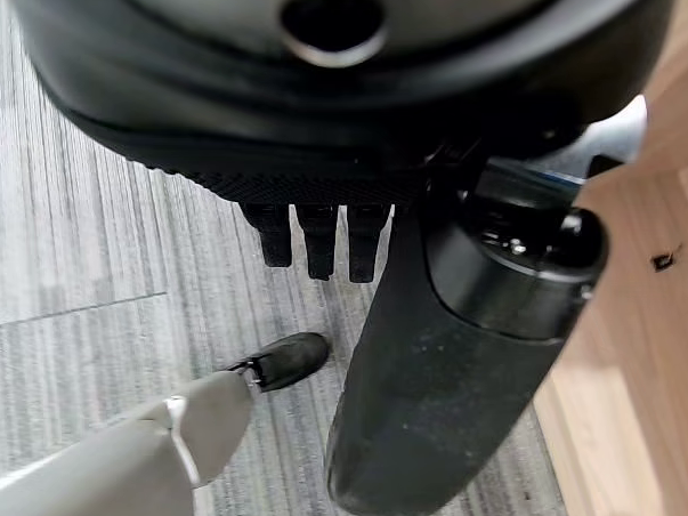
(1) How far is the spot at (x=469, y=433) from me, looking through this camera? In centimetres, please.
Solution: I'd say 6.3 centimetres.
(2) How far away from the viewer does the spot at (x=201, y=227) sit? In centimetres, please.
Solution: The spot at (x=201, y=227) sits about 55.6 centimetres away.
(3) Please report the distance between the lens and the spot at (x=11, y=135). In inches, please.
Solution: About 22.5 inches from the camera.
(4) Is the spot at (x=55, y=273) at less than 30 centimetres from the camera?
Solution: Nope
